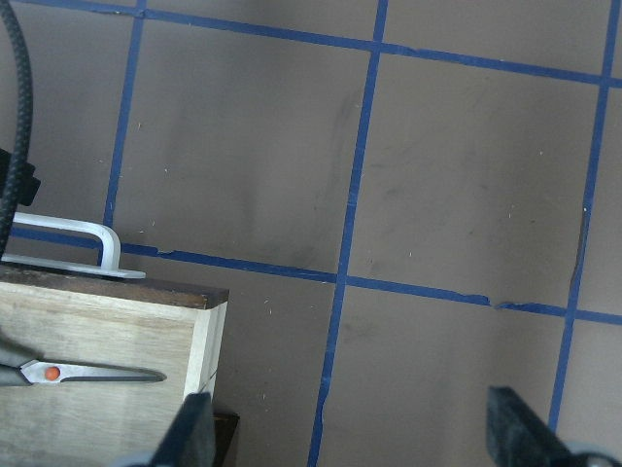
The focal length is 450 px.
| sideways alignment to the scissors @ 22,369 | left 22.8 cm |
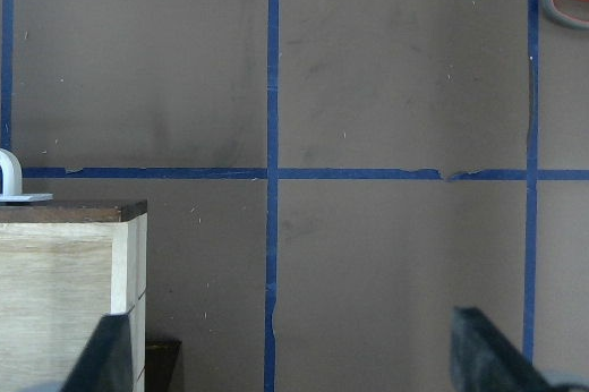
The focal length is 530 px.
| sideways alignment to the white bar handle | left 16.2 cm |
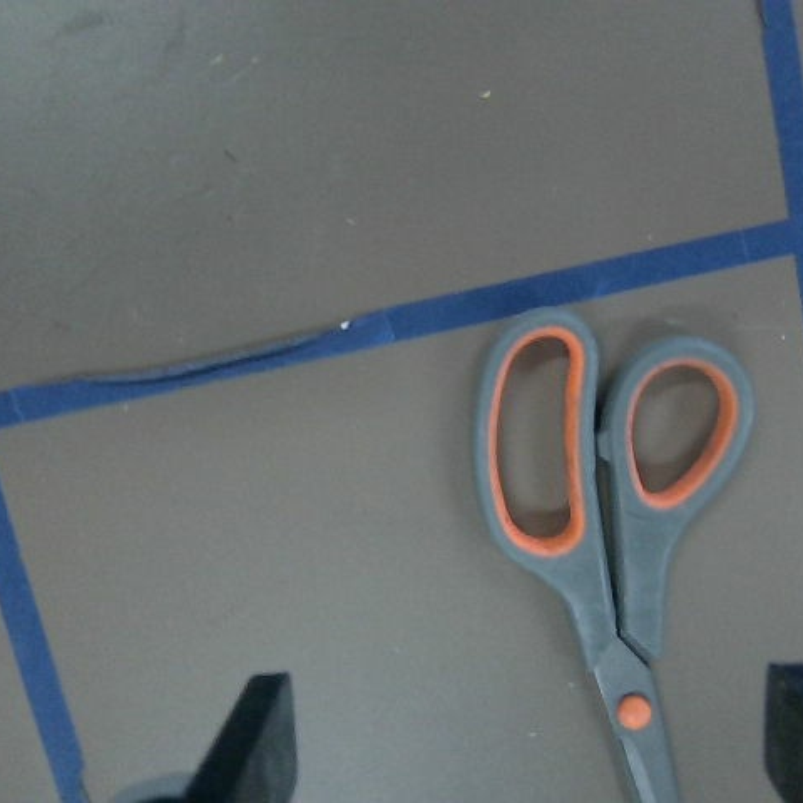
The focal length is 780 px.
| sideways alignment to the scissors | right 3.1 cm |
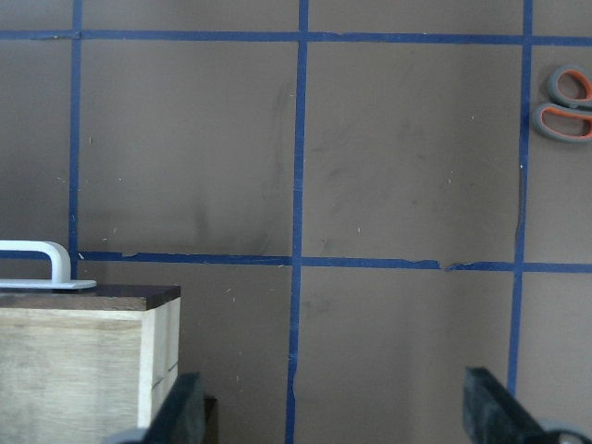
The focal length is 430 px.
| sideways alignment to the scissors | right 27.4 cm |
